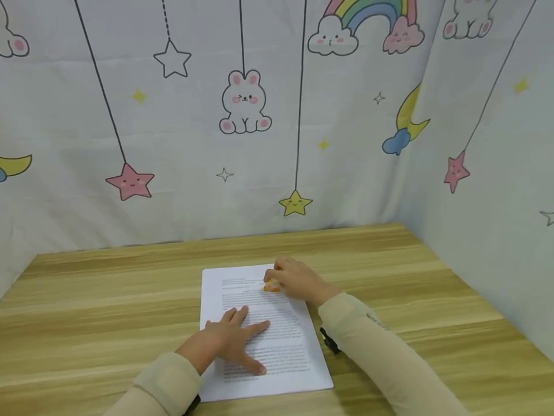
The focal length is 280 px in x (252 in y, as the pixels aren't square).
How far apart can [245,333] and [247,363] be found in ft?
0.165

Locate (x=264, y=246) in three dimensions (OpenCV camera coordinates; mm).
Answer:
(-35, 114, 751)

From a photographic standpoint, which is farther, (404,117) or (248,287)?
(404,117)

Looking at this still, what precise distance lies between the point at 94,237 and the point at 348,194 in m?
0.680

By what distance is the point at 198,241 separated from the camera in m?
0.767

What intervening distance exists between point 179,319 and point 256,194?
0.365 m

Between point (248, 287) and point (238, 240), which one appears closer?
point (248, 287)

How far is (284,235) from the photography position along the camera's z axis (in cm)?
80.5

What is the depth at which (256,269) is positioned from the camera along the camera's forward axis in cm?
66.9

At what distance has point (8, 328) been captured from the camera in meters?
0.493

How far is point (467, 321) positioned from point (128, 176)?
2.516 feet

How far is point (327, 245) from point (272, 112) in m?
0.394

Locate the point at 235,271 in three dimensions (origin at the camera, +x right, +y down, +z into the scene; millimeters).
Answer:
(-98, 165, 656)

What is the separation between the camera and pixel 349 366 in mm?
479

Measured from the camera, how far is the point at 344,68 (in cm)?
60.4

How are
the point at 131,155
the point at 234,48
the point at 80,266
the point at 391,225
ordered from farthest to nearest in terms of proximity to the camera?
the point at 391,225 → the point at 80,266 → the point at 131,155 → the point at 234,48

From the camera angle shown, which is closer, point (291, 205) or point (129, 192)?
point (129, 192)

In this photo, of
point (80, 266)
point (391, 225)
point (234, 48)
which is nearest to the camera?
point (234, 48)

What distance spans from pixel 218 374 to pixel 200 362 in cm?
11.0

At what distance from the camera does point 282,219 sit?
2.590 feet

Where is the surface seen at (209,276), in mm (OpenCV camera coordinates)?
(-156, 175, 636)

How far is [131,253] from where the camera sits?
0.712 metres

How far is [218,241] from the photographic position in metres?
0.769
